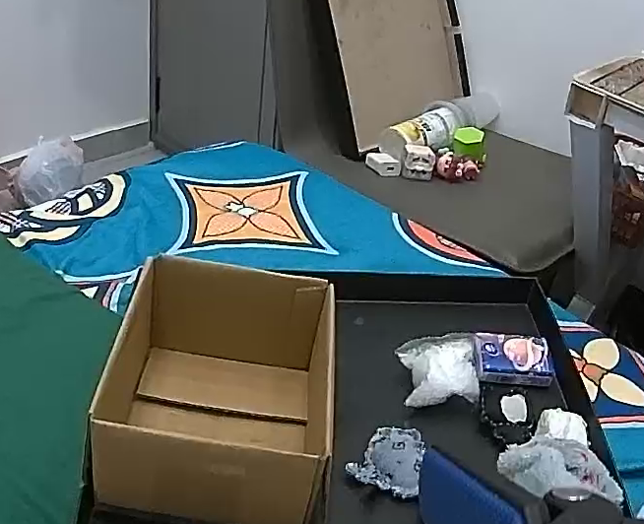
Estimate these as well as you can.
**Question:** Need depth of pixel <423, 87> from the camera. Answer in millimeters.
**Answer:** It's 1198 mm away.

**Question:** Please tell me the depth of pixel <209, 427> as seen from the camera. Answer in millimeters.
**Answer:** I'd estimate 538 mm.

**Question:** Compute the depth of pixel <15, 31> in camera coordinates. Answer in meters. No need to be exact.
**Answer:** 1.55 m from the camera.

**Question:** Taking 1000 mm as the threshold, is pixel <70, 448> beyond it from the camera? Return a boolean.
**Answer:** False

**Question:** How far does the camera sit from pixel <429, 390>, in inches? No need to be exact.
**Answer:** Somewhere near 23 in.

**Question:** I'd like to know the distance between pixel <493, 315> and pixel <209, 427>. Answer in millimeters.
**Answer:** Close to 313 mm.

